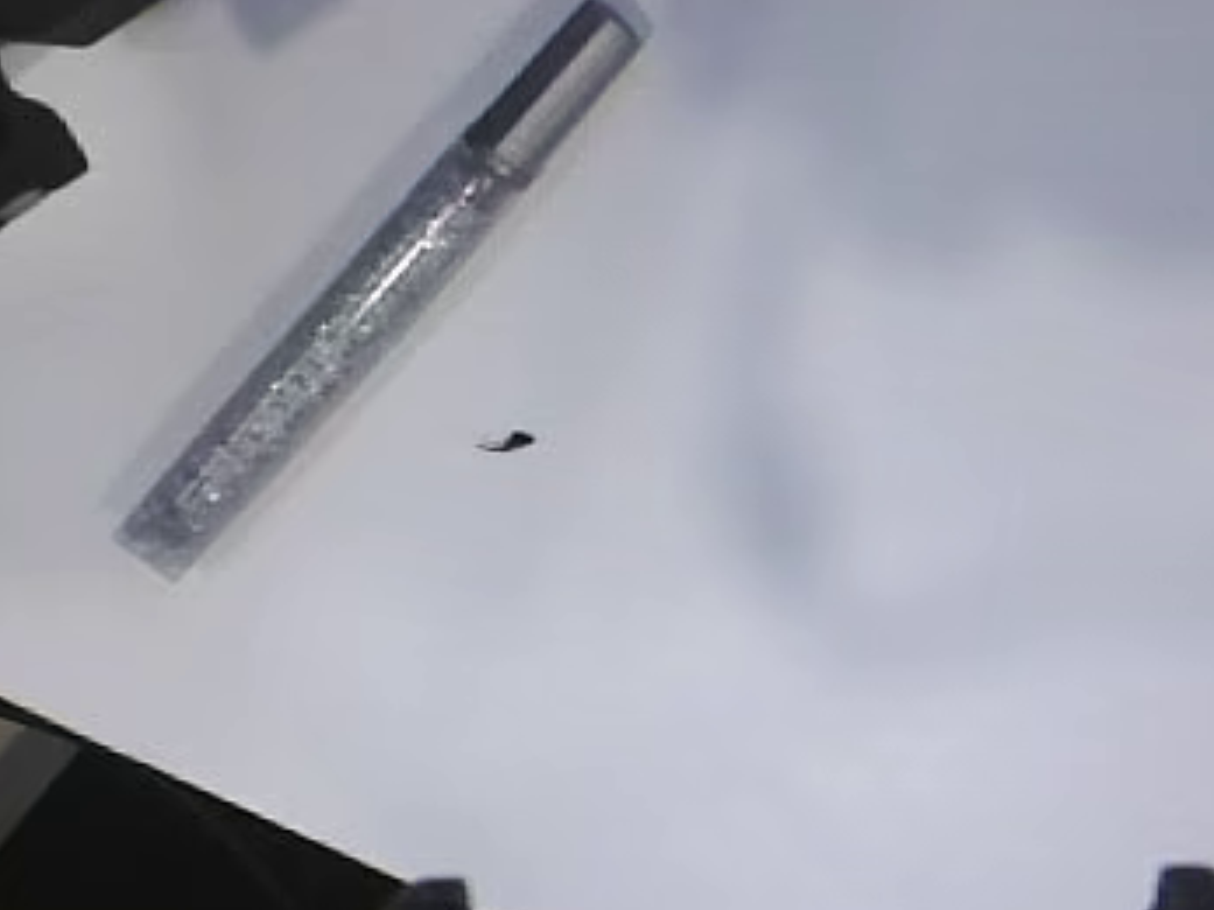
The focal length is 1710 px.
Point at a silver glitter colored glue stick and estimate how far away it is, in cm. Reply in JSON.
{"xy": [425, 243], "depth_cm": 29.4}
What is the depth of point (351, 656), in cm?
32.1
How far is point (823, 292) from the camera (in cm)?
29.9
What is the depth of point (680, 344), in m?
0.30
